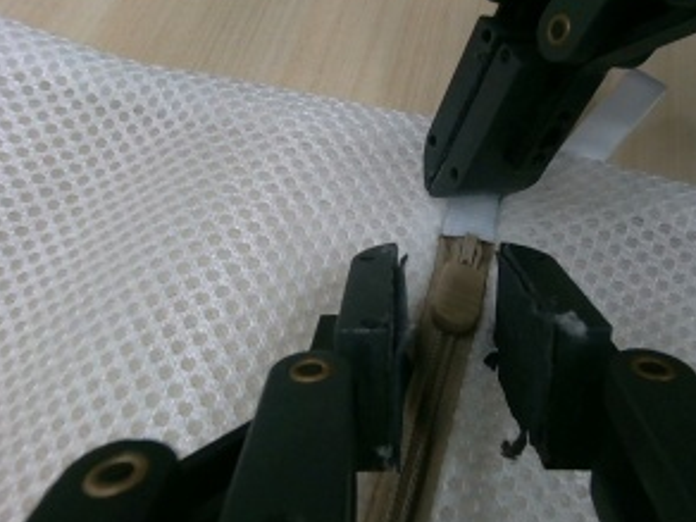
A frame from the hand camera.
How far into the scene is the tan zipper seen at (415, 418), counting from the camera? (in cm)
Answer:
10.8 cm.
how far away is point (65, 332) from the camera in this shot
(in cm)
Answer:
11.8 cm.
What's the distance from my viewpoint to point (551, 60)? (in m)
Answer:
0.083 m.
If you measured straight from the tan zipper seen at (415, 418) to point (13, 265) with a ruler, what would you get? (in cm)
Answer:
9.7 cm.
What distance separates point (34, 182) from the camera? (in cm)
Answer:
13.4 cm.
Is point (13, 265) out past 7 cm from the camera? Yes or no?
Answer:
Yes.
